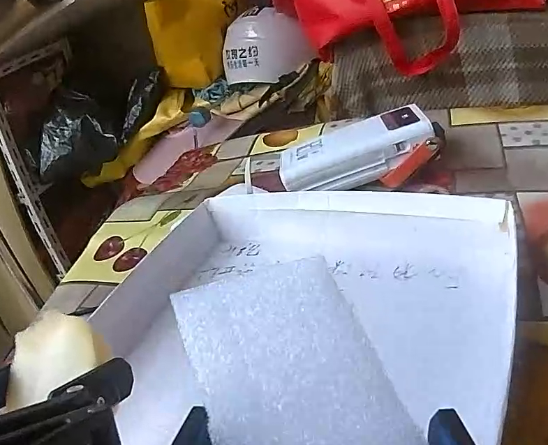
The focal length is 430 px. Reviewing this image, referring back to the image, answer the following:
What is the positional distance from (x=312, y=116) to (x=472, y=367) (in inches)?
25.48

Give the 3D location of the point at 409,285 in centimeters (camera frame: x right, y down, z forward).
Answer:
(8.6, 3.9, 26.2)

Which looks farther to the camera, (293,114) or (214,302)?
(293,114)

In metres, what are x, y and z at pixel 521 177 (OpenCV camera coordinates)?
(0.222, -0.050, 0.346)

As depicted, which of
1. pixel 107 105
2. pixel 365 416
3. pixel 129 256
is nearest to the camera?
pixel 365 416

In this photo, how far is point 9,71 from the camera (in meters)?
0.867

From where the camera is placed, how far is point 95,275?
1.346ft

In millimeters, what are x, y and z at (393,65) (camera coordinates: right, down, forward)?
(178, -255, 632)

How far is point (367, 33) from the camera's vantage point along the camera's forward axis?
620 mm

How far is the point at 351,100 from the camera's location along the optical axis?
0.692m

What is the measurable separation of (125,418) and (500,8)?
2.262ft

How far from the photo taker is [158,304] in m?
0.316

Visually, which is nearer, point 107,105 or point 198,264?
point 198,264

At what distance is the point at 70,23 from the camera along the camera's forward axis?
2.769ft

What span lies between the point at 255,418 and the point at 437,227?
0.211 meters

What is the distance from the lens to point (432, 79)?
613 millimetres

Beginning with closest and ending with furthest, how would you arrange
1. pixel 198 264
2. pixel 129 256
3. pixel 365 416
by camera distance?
pixel 365 416
pixel 198 264
pixel 129 256

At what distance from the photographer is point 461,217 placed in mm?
266

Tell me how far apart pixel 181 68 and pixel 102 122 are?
21.0 cm

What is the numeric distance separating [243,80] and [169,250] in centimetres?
57.6

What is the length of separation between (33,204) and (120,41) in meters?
0.477

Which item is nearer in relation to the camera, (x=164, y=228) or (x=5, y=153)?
(x=164, y=228)

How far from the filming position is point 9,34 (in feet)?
2.197
